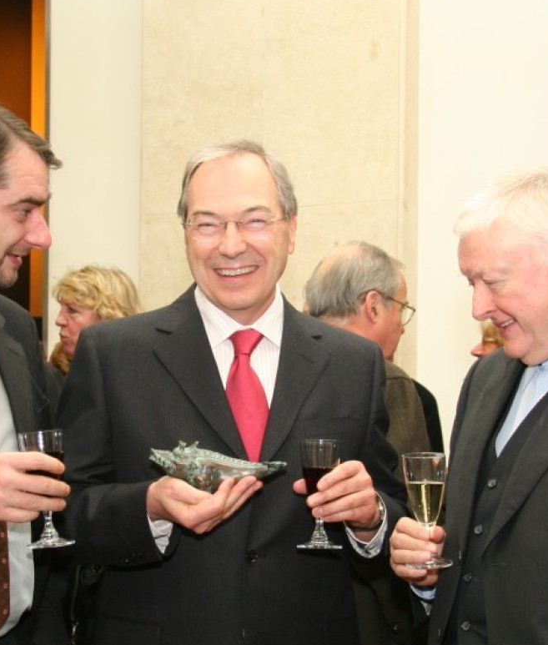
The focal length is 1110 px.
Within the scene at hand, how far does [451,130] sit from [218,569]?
10.6 ft

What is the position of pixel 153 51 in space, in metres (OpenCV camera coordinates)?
(-0.62, -1.38, 5.71)

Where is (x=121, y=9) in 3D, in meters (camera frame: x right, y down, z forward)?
(-0.82, -1.68, 6.01)

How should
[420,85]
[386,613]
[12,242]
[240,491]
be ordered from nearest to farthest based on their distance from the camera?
[240,491], [12,242], [386,613], [420,85]

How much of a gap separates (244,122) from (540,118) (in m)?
1.41

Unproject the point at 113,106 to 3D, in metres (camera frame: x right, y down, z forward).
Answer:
(-0.87, -1.17, 6.02)

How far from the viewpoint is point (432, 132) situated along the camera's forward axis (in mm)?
5213

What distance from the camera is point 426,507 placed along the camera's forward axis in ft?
7.87

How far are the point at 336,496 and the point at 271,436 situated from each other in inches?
9.5

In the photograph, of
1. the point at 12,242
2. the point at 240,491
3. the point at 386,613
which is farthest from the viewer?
the point at 386,613

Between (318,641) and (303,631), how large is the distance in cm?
5

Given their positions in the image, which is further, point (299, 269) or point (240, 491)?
point (299, 269)

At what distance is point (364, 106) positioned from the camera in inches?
204

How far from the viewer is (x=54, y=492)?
2.27m

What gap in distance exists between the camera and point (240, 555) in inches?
95.8

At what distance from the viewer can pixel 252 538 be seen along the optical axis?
2461 millimetres

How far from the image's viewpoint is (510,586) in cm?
222

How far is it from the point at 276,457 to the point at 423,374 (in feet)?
9.25

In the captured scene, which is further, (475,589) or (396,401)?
(396,401)

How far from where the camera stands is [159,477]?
247 centimetres

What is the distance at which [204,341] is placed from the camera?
262 centimetres

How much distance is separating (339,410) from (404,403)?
1033 mm
